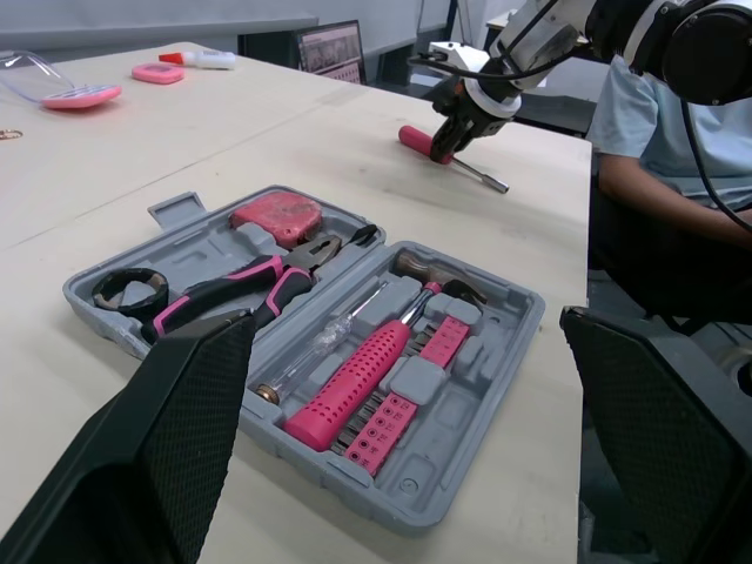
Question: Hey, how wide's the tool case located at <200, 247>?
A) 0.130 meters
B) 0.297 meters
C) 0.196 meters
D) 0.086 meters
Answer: A

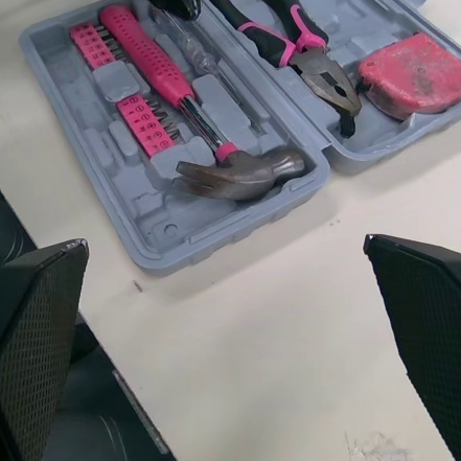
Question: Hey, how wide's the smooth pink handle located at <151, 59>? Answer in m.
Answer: 0.020 meters

